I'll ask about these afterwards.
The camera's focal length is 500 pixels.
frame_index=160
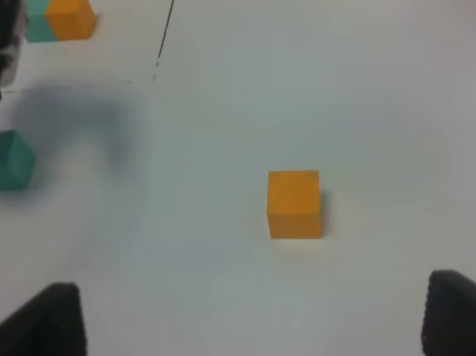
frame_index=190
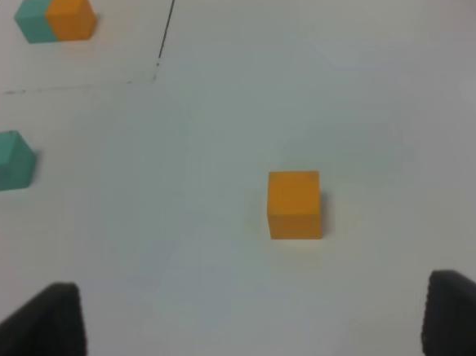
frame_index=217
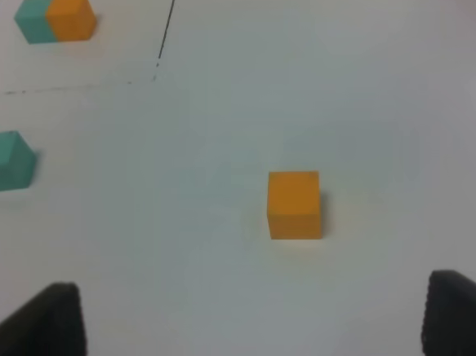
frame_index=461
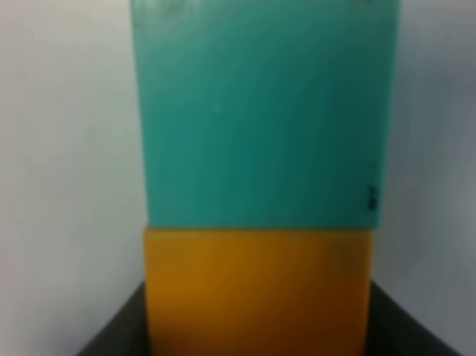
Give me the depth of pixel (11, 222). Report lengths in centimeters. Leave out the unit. 12.5
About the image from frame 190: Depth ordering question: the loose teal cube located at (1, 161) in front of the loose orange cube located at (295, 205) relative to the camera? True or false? False.
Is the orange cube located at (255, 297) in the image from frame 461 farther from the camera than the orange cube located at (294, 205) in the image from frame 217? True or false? False.
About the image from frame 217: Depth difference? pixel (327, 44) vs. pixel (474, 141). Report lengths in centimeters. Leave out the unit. 10.7
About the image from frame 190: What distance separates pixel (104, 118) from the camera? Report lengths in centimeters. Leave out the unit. 51.5
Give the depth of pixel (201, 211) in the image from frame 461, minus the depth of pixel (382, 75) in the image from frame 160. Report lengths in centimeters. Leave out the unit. -41.2
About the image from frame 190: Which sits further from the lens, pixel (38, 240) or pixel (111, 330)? pixel (38, 240)
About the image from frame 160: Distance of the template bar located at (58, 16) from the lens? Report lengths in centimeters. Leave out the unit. 58.0
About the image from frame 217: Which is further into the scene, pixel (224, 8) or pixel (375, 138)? pixel (224, 8)
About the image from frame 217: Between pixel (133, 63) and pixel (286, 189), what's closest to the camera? pixel (286, 189)
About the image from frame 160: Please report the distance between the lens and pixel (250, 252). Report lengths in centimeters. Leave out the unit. 39.7
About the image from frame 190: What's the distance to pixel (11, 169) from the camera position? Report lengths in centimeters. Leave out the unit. 45.1
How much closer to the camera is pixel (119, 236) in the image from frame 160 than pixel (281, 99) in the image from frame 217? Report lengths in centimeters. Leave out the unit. 8.2
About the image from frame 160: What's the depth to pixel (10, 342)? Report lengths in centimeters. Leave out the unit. 9.4
